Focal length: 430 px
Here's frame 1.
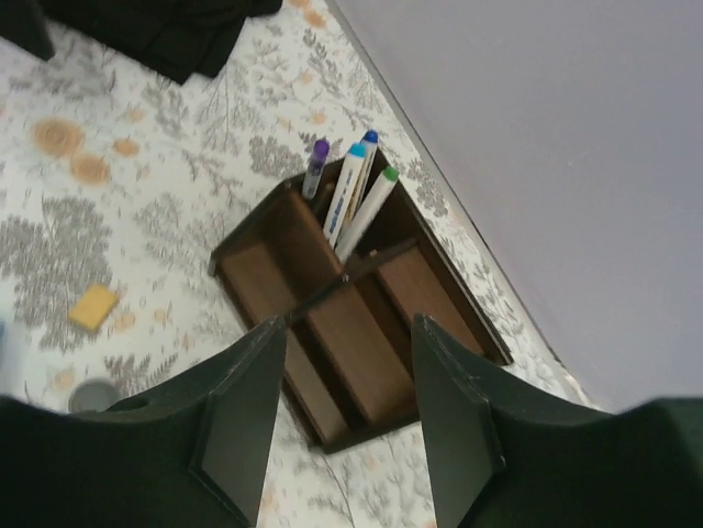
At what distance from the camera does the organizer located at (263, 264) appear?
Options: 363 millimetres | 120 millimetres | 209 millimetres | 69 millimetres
363 millimetres
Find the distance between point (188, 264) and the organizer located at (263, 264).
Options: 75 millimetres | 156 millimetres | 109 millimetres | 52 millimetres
75 millimetres
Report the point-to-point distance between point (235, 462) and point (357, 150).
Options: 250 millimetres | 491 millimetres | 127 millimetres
250 millimetres
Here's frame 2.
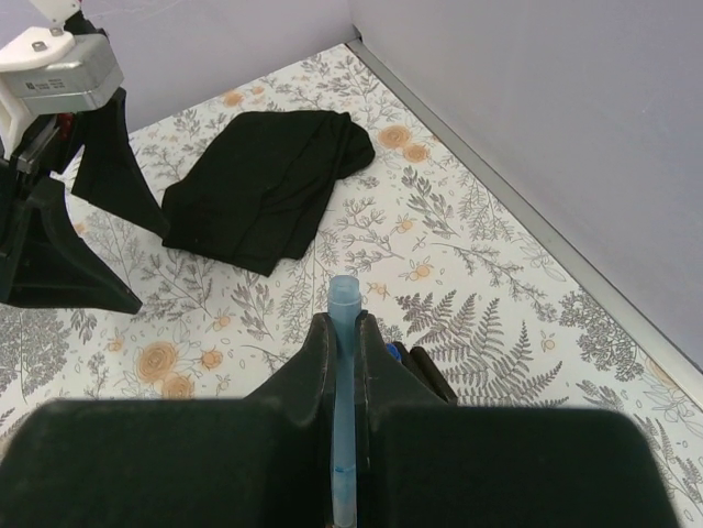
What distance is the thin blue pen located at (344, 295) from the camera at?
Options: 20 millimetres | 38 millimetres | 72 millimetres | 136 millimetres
136 millimetres
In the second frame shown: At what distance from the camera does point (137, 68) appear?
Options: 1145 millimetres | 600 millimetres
600 millimetres
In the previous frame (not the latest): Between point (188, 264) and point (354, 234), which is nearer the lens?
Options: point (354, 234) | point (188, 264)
point (354, 234)
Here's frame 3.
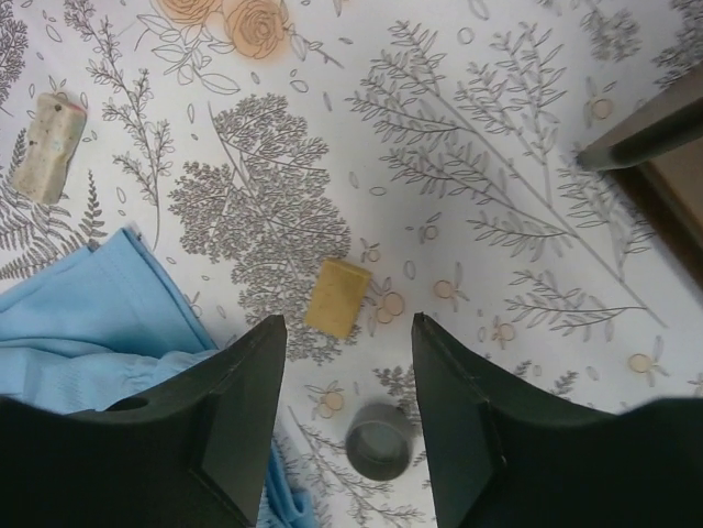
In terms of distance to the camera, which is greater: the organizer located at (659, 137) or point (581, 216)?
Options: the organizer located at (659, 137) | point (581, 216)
point (581, 216)
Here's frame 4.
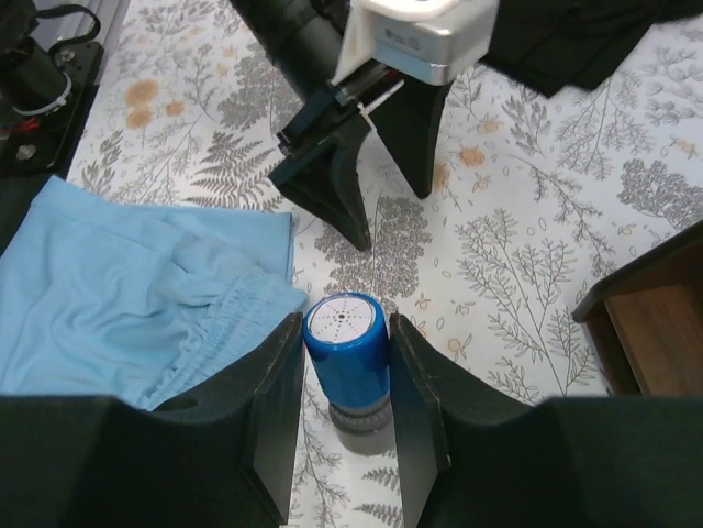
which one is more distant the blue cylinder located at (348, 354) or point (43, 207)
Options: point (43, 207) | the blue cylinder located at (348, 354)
point (43, 207)
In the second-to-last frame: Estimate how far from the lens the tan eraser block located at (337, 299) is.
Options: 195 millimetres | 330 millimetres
195 millimetres
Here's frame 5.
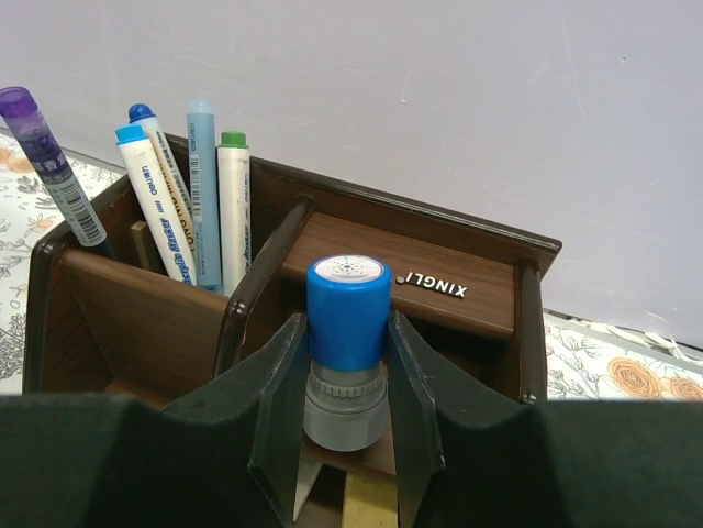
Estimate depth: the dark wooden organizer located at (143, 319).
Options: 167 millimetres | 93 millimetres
167 millimetres
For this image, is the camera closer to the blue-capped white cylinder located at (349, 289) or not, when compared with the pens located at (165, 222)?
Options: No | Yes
Yes
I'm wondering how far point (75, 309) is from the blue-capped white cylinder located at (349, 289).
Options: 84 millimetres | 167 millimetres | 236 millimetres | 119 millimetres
119 millimetres
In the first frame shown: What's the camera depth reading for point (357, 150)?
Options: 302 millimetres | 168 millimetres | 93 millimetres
302 millimetres
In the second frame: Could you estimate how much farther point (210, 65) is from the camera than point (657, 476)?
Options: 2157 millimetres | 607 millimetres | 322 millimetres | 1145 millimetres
607 millimetres
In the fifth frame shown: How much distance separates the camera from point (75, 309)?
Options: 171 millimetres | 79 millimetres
171 millimetres
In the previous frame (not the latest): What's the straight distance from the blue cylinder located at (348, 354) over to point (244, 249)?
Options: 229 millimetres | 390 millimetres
229 millimetres
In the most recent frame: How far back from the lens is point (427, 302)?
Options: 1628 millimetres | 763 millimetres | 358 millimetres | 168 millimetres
168 millimetres
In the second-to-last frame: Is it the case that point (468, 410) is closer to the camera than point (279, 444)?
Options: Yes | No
Yes
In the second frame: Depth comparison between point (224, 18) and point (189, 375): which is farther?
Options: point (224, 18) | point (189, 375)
point (224, 18)
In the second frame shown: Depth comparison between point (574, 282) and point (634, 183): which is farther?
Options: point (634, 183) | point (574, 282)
point (574, 282)
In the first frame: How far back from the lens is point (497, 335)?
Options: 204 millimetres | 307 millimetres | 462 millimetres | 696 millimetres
307 millimetres
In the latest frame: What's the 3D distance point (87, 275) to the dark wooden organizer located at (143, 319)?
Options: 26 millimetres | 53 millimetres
26 millimetres
